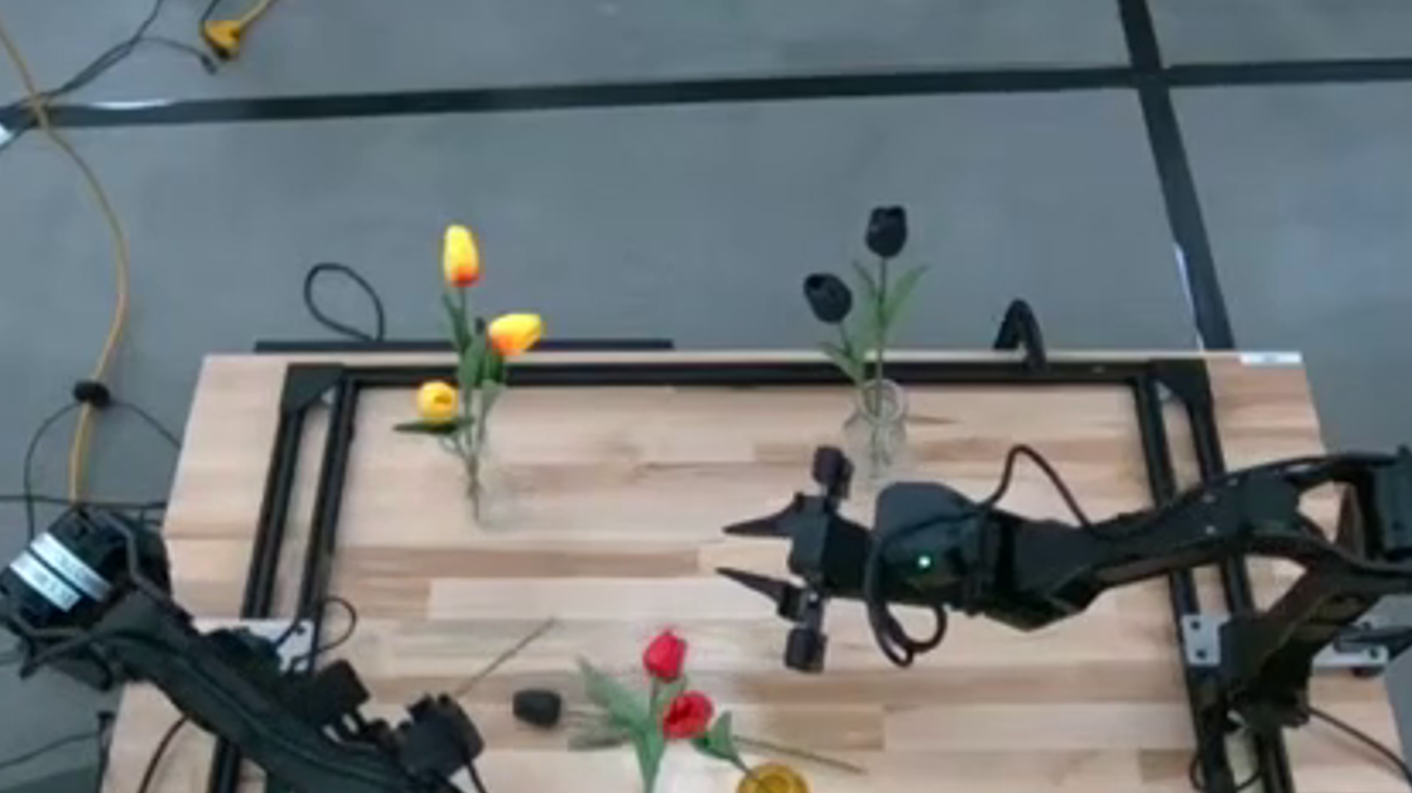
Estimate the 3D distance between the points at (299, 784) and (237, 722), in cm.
5.2
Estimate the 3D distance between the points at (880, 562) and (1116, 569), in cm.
17.5
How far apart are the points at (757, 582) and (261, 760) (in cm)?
40.0
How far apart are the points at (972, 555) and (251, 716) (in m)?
0.499
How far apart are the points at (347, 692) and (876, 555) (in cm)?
41.9
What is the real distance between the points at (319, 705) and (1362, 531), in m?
0.738
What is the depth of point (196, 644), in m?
0.644
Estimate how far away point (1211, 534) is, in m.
0.714
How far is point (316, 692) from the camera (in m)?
0.820
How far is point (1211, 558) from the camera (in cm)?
73.7
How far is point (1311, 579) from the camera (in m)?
0.799
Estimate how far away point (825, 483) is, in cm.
87.6
